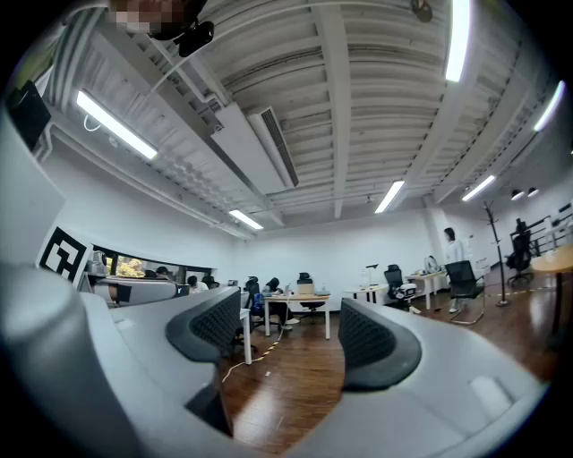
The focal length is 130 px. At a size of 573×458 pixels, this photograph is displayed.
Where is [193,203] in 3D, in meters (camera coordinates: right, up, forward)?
(-2.045, 0.474, 2.572)

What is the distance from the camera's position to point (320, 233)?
12.222 feet

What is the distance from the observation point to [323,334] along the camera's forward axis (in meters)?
1.965

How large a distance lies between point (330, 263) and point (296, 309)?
152.2 centimetres

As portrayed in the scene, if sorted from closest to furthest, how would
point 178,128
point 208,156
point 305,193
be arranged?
point 178,128 < point 208,156 < point 305,193

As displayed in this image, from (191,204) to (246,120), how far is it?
201.7 cm

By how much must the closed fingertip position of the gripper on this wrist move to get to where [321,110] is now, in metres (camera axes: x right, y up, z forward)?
(0.405, 1.404, 1.174)

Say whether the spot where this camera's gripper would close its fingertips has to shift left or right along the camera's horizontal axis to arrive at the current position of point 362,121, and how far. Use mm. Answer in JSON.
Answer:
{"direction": "right", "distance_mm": 954}

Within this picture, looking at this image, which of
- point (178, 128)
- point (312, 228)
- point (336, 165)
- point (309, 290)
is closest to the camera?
point (178, 128)

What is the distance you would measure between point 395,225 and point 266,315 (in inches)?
152.05

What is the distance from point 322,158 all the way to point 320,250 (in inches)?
93.79

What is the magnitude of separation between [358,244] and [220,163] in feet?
11.629

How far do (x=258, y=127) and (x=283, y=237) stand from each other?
3.093 metres

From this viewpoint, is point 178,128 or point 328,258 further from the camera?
point 328,258

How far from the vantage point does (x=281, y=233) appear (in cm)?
403.0

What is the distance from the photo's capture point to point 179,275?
99.18 inches

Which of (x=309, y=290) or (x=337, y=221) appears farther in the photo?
(x=337, y=221)

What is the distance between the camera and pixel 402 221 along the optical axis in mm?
3153

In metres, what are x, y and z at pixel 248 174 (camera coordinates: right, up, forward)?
(-0.577, 0.737, 1.862)

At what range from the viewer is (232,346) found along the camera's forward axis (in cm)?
146.5

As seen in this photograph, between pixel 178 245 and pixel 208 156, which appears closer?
pixel 208 156

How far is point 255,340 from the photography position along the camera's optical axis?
1.799 metres

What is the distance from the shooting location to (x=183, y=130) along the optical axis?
1.096m

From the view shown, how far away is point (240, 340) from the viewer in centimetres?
165.1

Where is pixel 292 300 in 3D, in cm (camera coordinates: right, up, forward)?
(7.3, -126.0, 209.8)

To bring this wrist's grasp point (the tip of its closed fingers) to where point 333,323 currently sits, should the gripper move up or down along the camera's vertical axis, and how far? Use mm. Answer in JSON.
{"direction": "down", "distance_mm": 2029}

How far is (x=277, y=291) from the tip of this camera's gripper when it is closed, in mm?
2658
